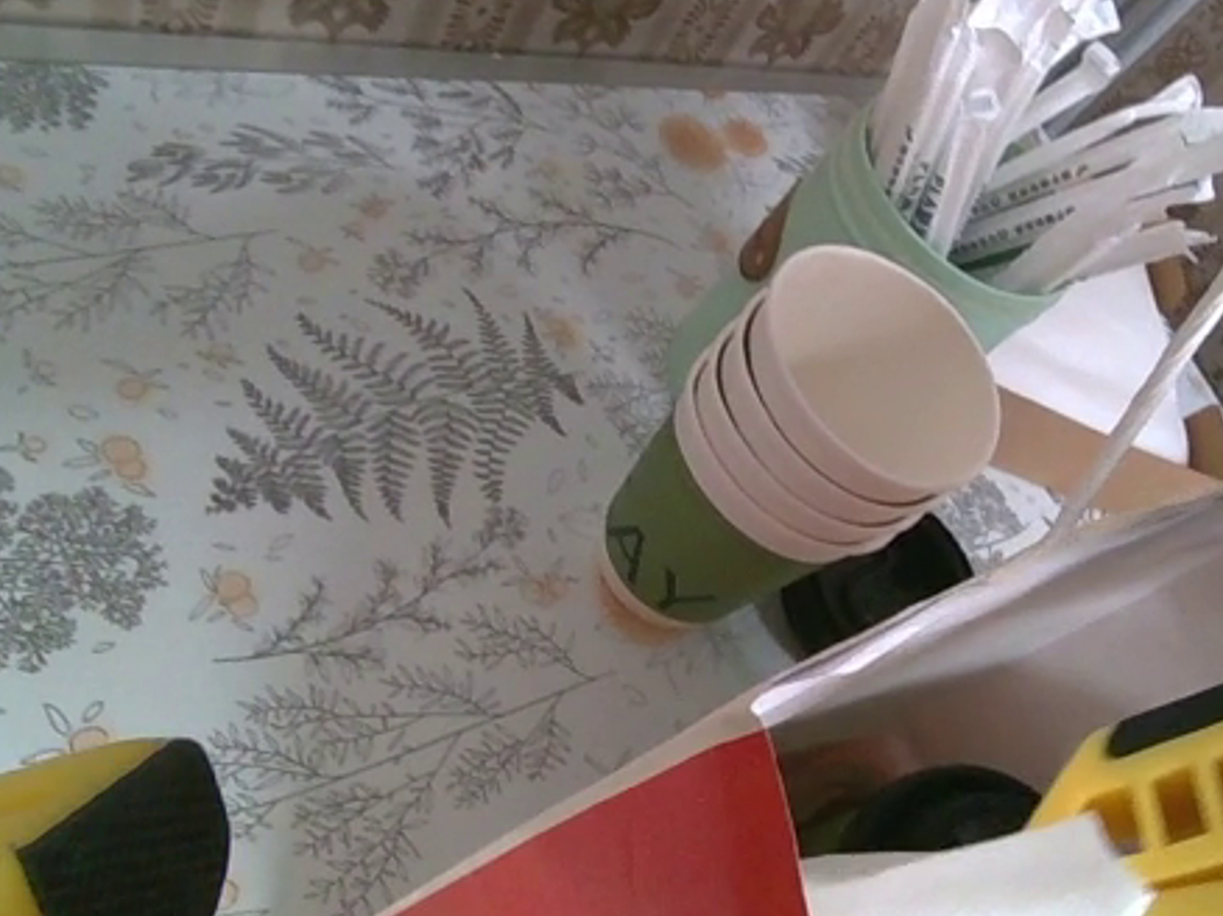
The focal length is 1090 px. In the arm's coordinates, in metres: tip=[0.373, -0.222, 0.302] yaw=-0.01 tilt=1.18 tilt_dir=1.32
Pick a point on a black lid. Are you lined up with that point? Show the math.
Black lid: at (839, 601)
Where the gripper would land if lowered straight down: below the picture
Offset right in the picture ≈ 0.192 m
Offset up in the picture ≈ 0.176 m
Picture right, in the arm's axes = (cos(yaw), sin(yaw)) = (cos(-0.01), sin(-0.01)) = (1.000, -0.010)
Picture up, in the arm's axes = (-sin(yaw), cos(yaw)) = (0.010, 1.000)
Move = offset right * picture right + offset up * picture up = 0.192 * (1.000, -0.010) + 0.176 * (0.010, 1.000) = (0.194, 0.174) m
Target = tip + move = (0.373, -0.222) + (0.194, 0.174) = (0.567, -0.048) m
Length of the move = sqrt(0.194^2 + 0.174^2) = 0.261 m
Lined up (within 0.02 m)? 0.261 >= 0.02, so no
